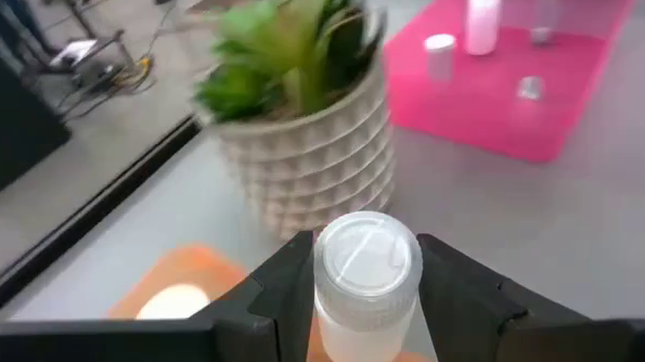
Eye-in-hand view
Input: What's the depth of the slim capped medicine bottle @ (364, 286) in this frame (inches)? Round it. Say it as you would aloud.
Output: four inches
Input: camera to pixel (54, 125) distance pls
(in inches) Round it. Say it as you would aloud.
Output: ninety inches
Input: Depth estimate for pixel (636, 218), please. (in inches) Round it. Say it as you would aloud.
Output: nine inches
Input: Guess how far pixel (425, 251) is from the lens. (in inches) Round it. Say it as you would aloud.
Output: four inches
Input: Which lies at the greater depth: pixel (138, 23) or pixel (103, 356)?
Output: pixel (138, 23)
Input: Is pixel (30, 56) or pixel (287, 162) the nearer one?
Output: pixel (287, 162)
Input: How much is the distance from the slim capped medicine bottle @ (364, 286) to pixel (636, 218) (inches)? Round it. Say it as you would aloud.
Output: ten inches
